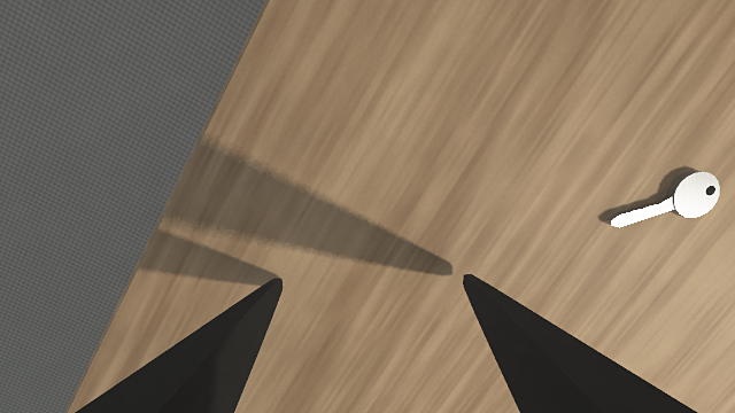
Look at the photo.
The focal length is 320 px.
depth from camera for the key seen at (678, 200) That's 12.9 centimetres.
Please report the distance between the lens and pixel (698, 2). Its depth is about 11.6 centimetres.
Along the viewing direction, how far away is pixel (215, 48)? I'd estimate 67.5 centimetres.
I'd like to know which is nearer the camera: pixel (114, 204) or pixel (176, 197). Pretty sure it's pixel (176, 197).
